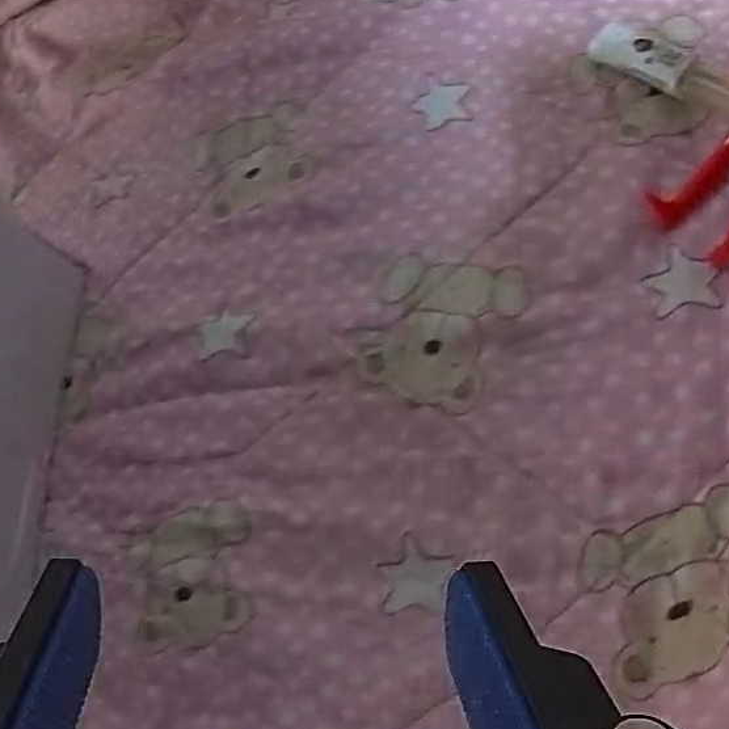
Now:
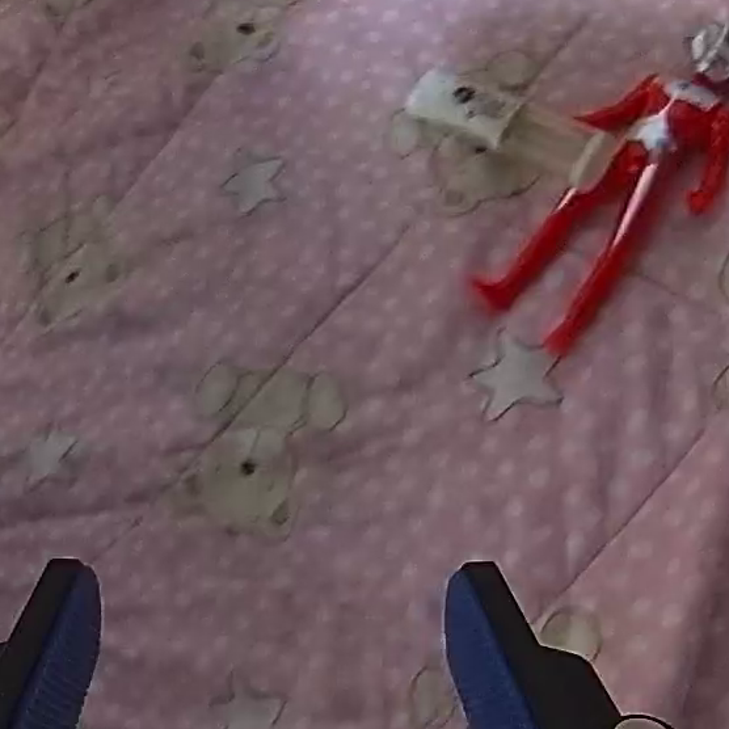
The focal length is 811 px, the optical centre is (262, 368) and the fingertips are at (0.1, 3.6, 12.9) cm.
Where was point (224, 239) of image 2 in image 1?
[412, 148]
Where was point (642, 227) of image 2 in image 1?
out of view
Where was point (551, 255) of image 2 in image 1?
[715, 184]
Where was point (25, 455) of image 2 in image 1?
[196, 330]
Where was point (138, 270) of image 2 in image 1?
[324, 170]
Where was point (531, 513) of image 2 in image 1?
[696, 397]
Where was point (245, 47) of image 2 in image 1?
out of view
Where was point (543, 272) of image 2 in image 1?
[708, 197]
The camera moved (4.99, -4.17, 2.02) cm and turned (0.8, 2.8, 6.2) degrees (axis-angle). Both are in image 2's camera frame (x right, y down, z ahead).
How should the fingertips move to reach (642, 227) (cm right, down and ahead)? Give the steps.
In image 1: out of view, so can't triangulate
Estimated depth ≈ 21.6 cm
Right of the camera ≈ 11.1 cm
Down from the camera ≈ -4.1 cm
Offset = (right, down, depth) - fingertips = (11.1, -4.1, 21.6) - (0.1, 3.6, 12.9) = (11.0, -7.7, 8.7) cm
Between the fingers? no
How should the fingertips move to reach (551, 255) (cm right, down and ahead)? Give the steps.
In image 1: (715, 184)
Lens distortion: too large to triangulate
Estimated depth ≈ 23.1 cm
Right of the camera ≈ 8.7 cm
Down from the camera ≈ -3.4 cm
Offset = (right, down, depth) - fingertips = (8.7, -3.4, 23.1) - (0.1, 3.6, 12.9) = (8.6, -7.0, 10.2) cm
Between the fingers? no
